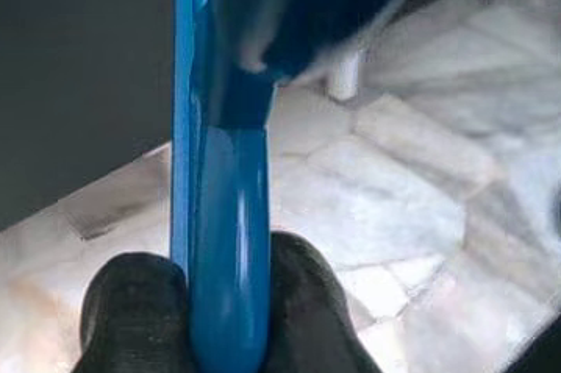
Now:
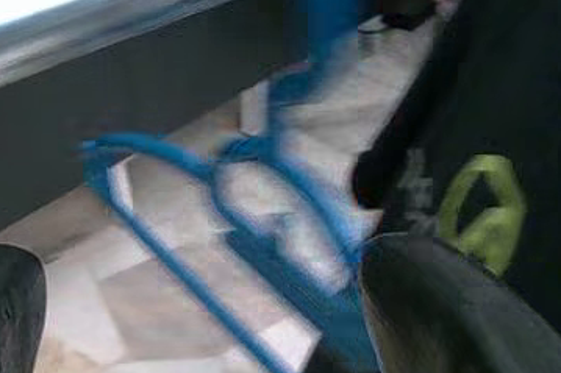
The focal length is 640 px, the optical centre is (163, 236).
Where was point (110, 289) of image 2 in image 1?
hidden
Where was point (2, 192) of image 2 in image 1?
[38, 169]
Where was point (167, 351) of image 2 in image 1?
hidden
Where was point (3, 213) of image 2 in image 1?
[40, 191]
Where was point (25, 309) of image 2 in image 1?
on the gripper
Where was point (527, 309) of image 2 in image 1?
on the gripper
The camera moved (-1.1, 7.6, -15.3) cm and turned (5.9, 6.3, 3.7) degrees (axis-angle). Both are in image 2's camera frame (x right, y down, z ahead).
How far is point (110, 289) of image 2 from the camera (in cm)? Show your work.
Match in image 1: hidden, so can't triangulate
Depth by eye ≈ 118.0 cm
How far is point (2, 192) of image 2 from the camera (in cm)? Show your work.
Match in image 1: (38, 169)
Lens distortion: small
Corrected for the turn = (38, 169) rotated by (-5.9, -6.3, -3.7) degrees = (-38, 245)
Parallax in y = 245 − 192 = 53 px
Pixels from centre = 245 − 236 = 9 px
Depth = (focal length × move down − pixels from centre × move ahead) ÷ parallax = (640 × 7.6 − 9 × (-15.3)) ÷ 53 = (4864 − (-137.7)) ÷ 53 = 5001.7 ÷ 53 = 94.4 cm
